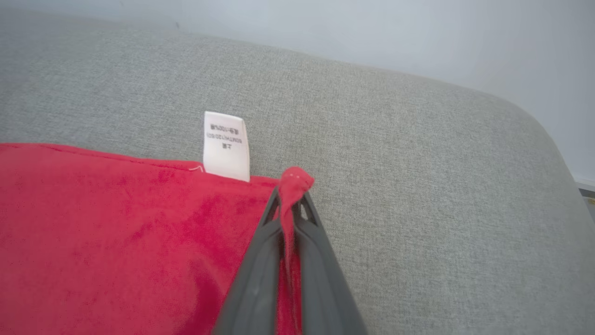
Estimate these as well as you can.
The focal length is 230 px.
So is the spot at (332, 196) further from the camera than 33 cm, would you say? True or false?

false

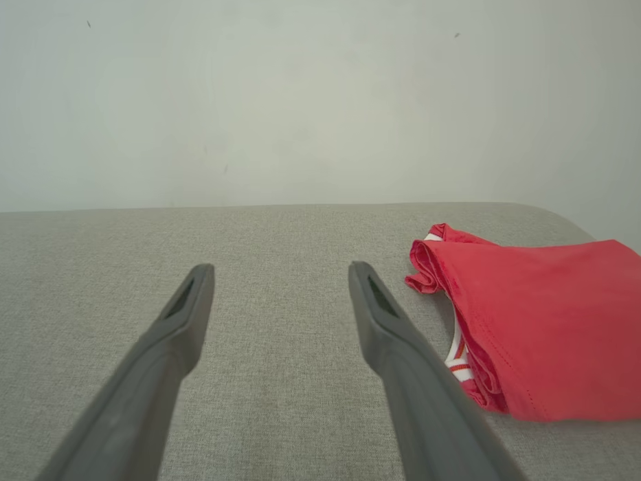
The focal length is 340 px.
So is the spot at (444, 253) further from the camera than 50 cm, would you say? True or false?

false

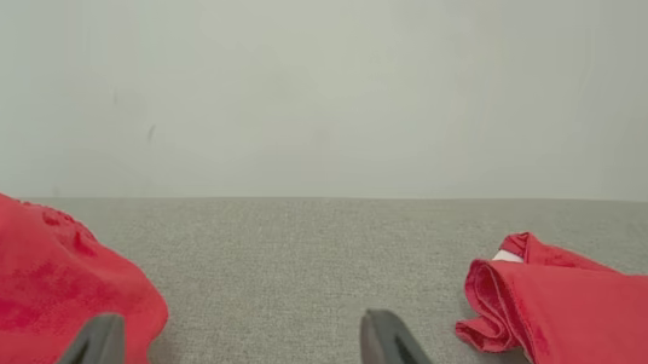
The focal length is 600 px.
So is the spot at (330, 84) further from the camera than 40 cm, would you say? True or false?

true

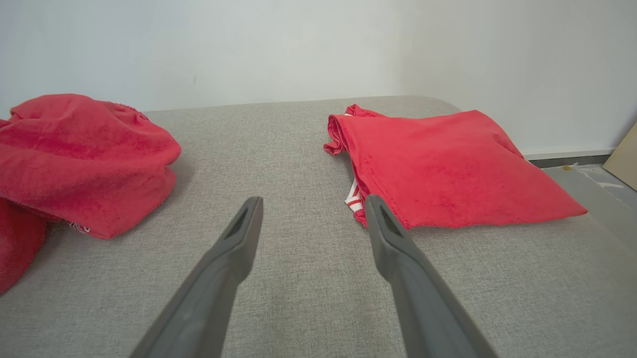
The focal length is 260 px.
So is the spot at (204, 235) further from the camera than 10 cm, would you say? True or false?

true

